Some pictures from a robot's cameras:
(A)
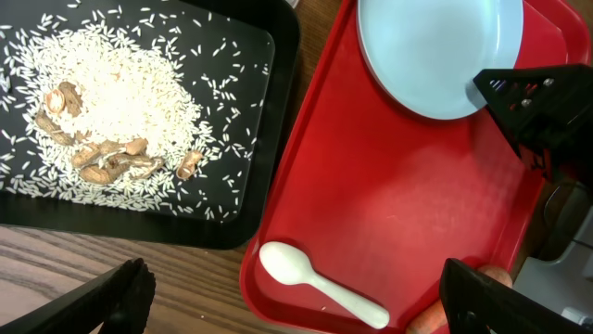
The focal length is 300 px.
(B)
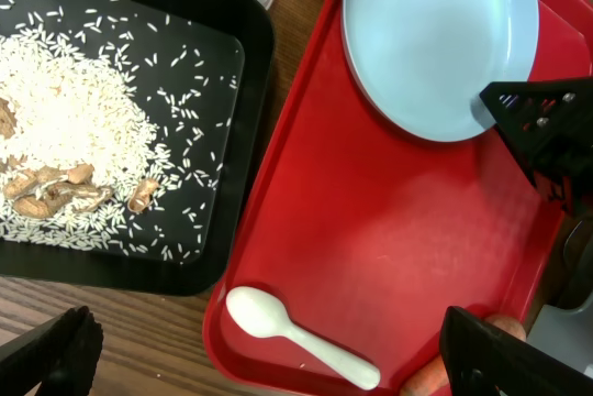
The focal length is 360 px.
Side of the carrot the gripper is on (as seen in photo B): left
